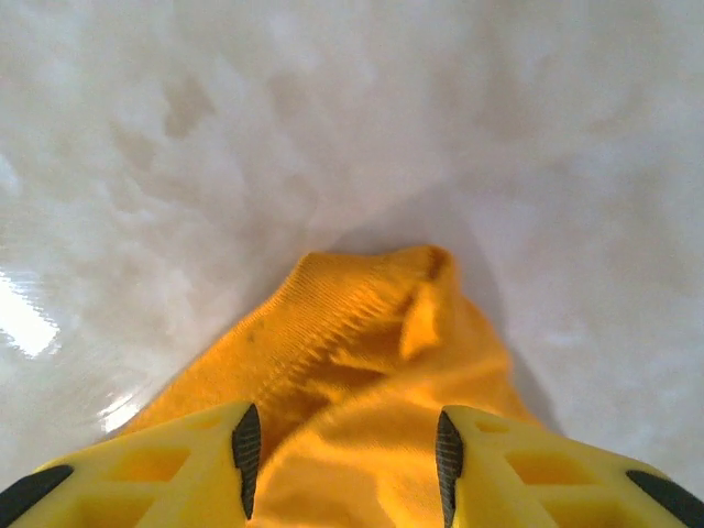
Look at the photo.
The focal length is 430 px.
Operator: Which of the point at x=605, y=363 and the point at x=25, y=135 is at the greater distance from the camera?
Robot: point at x=605, y=363
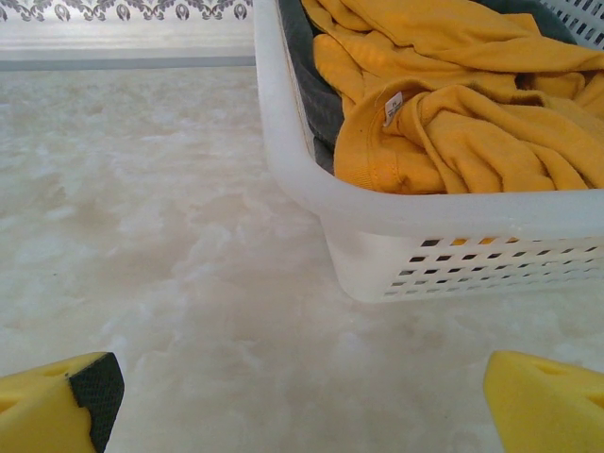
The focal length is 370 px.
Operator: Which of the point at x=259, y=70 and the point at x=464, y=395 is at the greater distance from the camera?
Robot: point at x=464, y=395
